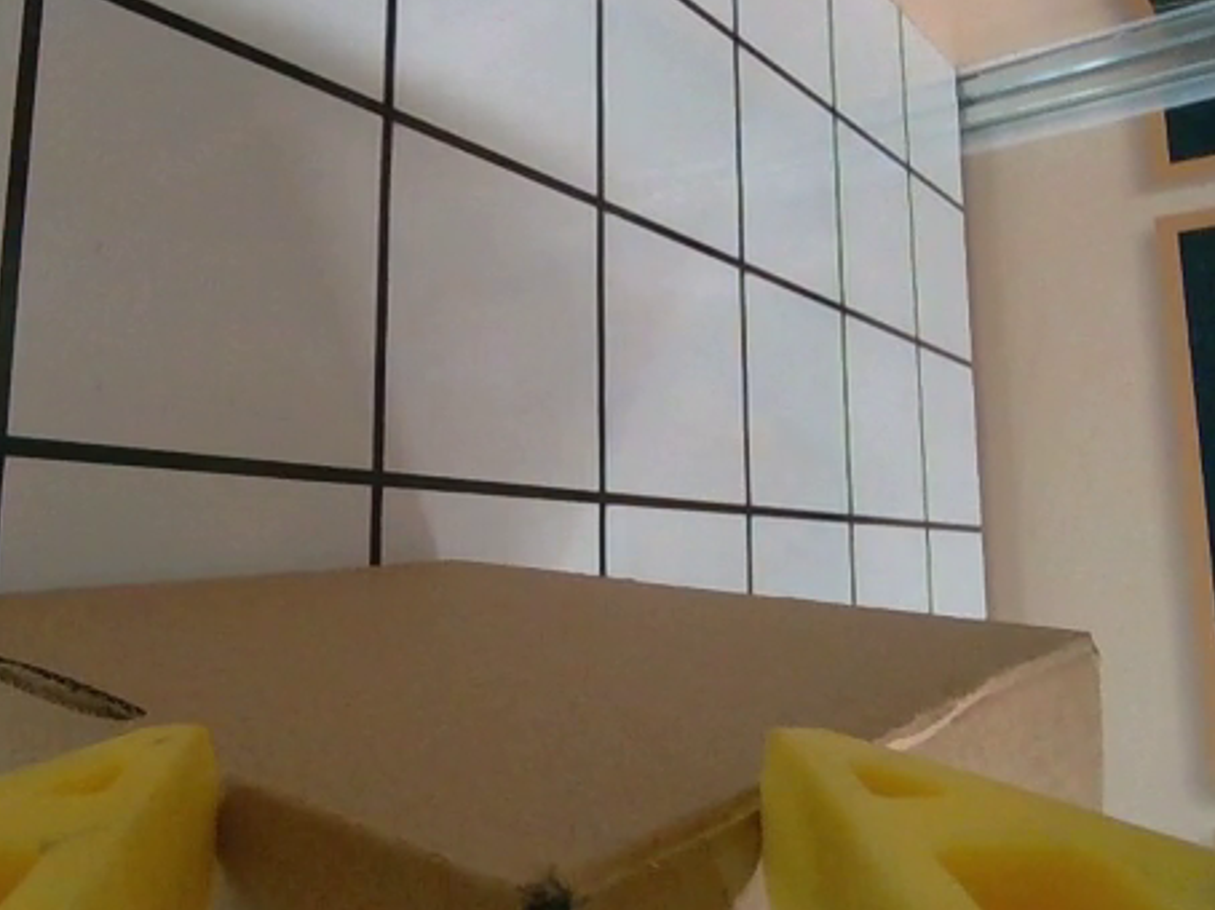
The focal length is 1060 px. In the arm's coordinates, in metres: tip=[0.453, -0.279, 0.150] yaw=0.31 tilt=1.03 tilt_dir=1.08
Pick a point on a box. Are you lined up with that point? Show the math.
Box: at (472, 681)
Spot straight below the gripper: (482, 776)
Offset right in the image: about 0.033 m
Offset up in the image: about 0.004 m
Image right, in the arm's axes = (cos(yaw), sin(yaw)) = (cos(0.31), sin(0.31)) = (0.952, 0.305)
Image up, in the arm's axes = (-sin(yaw), cos(yaw)) = (-0.305, 0.952)
Move = offset right * image right + offset up * image up = 0.033 * (0.952, 0.305) + 0.004 * (-0.305, 0.952) = (0.030, 0.014) m
Goal = tip + move = (0.453, -0.279) + (0.030, 0.014) = (0.483, -0.265) m
Distance to move = sqrt(0.030^2 + 0.014^2) = 0.033 m
Lined up (within 0.02 m)? 0.033 >= 0.02, so no
